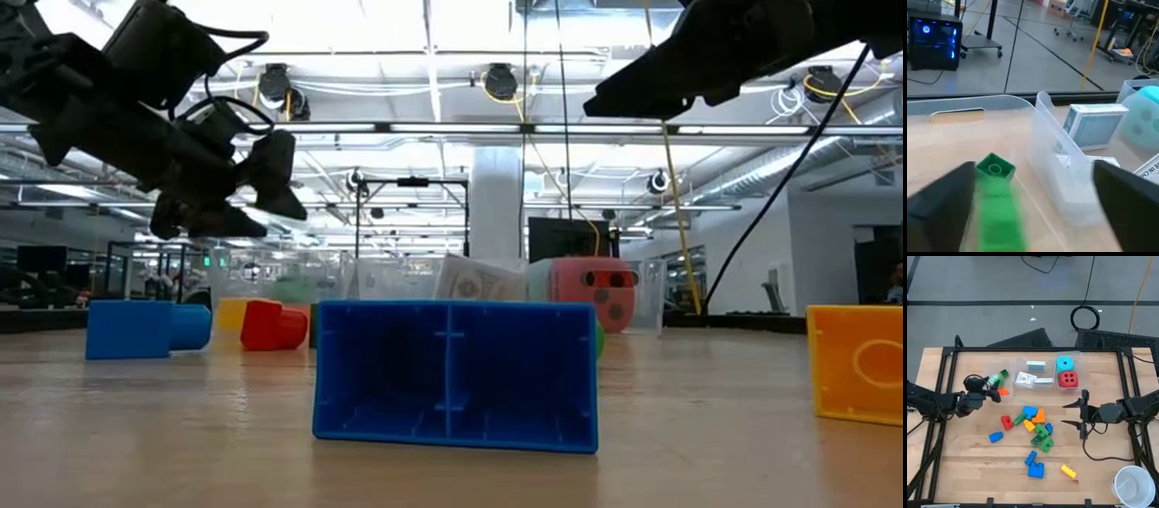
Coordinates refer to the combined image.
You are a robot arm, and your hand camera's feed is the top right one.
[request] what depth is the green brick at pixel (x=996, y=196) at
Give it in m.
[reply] The camera is 0.18 m from the green brick at pixel (x=996, y=196).
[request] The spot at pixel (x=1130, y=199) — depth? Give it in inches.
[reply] Roughly 3 in from the viewpoint.
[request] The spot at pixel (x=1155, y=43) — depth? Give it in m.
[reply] Roughly 3.86 m from the viewpoint.
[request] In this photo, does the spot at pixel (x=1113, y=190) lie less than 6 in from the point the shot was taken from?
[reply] yes
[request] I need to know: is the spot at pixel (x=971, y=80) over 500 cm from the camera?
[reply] no
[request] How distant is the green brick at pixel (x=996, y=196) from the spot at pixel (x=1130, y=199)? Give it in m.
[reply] 0.13 m
